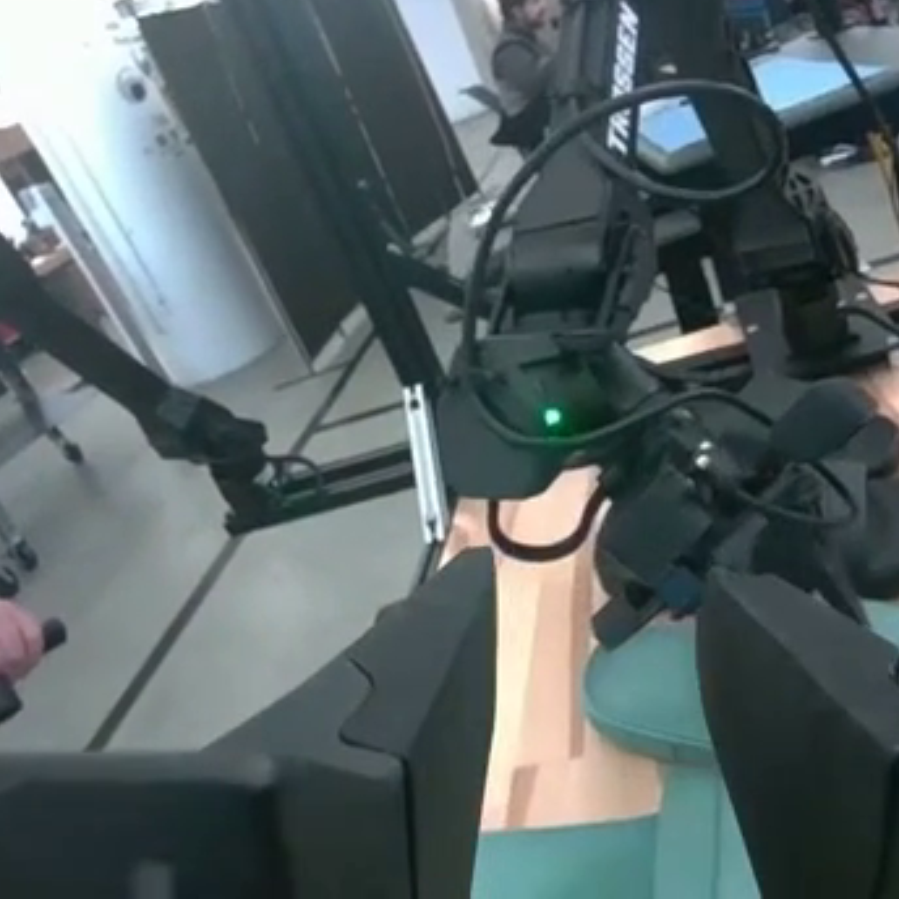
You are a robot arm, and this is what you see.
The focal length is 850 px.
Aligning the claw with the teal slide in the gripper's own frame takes 51 mm to the right and 231 mm down.
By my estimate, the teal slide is 349 mm from the camera.
